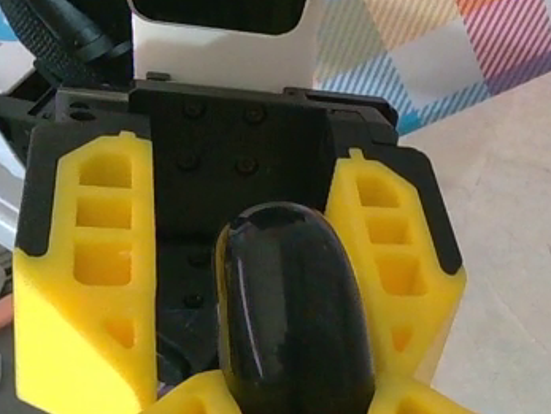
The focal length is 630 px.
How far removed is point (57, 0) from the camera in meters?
0.21

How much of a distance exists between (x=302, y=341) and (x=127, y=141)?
0.07m

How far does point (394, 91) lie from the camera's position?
2.380 ft

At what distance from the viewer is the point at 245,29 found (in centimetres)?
15.1

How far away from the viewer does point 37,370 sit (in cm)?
11.7

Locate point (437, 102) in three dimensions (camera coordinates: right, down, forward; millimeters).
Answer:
(194, -126, 737)

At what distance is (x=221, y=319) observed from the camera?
0.297 ft

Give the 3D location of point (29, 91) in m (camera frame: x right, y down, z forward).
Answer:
(-0.120, -0.057, 0.305)

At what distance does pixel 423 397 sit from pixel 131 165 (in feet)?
0.26

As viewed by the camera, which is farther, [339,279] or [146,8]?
[146,8]

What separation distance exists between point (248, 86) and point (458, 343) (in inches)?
14.24

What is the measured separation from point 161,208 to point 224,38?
0.05 meters

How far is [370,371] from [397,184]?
0.07 metres

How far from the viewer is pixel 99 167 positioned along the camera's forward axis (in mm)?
133

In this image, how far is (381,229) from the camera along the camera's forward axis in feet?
0.47

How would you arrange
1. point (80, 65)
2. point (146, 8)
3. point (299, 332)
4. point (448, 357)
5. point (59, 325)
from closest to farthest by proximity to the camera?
point (299, 332), point (59, 325), point (146, 8), point (80, 65), point (448, 357)

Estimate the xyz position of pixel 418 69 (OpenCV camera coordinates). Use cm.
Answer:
(16.5, -15.9, 70.8)

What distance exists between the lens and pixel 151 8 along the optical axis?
0.471ft

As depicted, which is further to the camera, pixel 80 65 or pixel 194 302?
pixel 80 65

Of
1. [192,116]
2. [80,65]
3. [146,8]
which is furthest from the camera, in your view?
[80,65]

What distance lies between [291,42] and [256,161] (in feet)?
0.11

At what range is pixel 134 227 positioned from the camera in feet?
0.40
